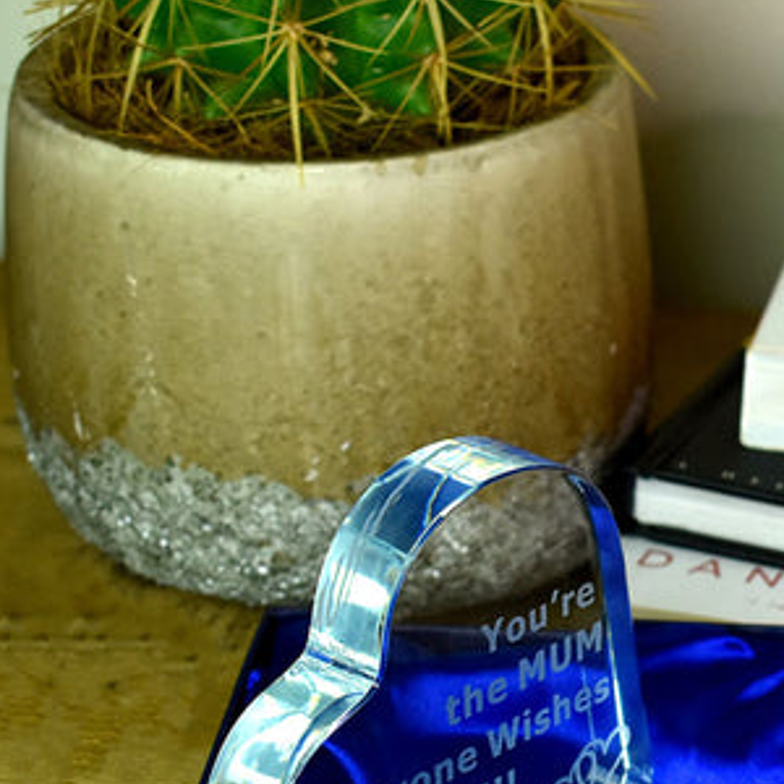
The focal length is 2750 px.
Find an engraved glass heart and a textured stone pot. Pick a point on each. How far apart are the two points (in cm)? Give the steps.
Engraved glass heart: at (435, 712), depth ~ 51.0 cm
Textured stone pot: at (309, 330), depth ~ 55.6 cm
Offset in the image plane ~ 8.0 cm
Depth offset = 55.6 - 51.0 = 4.6 cm
Distance = sqrt(offset in the image plane**2 + depth offset**2) = sqrt(8.0**2 + 4.6**2) = 9.2 cm
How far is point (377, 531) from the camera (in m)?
0.483
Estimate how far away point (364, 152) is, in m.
0.550
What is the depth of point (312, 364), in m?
0.559
